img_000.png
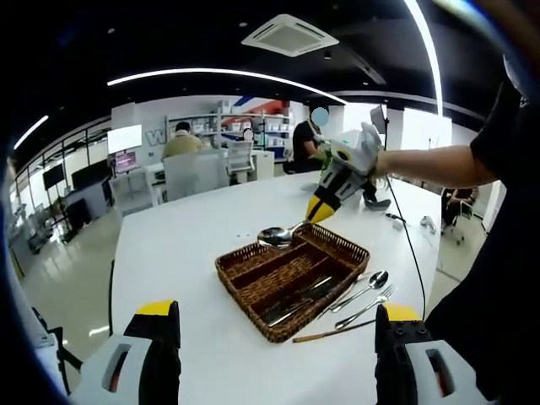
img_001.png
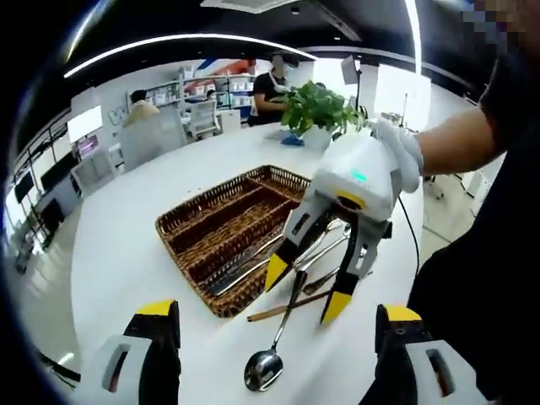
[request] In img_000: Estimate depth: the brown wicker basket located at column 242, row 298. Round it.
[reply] 13 inches from the camera.
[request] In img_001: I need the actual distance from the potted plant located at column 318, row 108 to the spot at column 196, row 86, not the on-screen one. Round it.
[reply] Around 173 inches, point to point.
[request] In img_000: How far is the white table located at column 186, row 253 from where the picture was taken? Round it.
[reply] Looks like 20 inches.
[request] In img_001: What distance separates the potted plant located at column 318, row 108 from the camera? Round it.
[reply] That's 24 inches.
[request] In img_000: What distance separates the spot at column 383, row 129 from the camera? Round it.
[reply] The camera is 66 inches from the spot at column 383, row 129.
